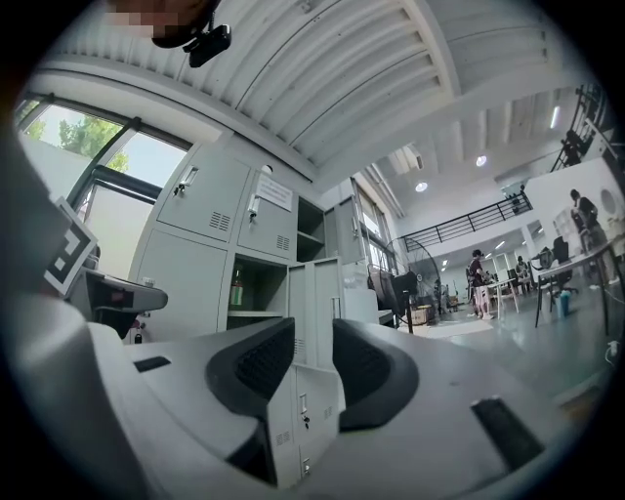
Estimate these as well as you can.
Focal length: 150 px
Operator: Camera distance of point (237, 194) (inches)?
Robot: 22.5
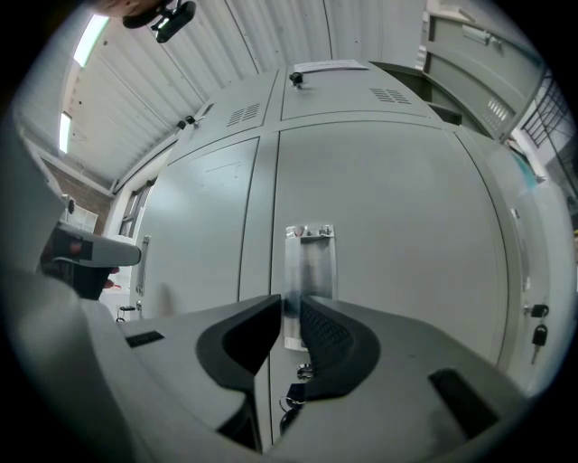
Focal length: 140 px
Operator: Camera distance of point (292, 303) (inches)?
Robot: 4.5
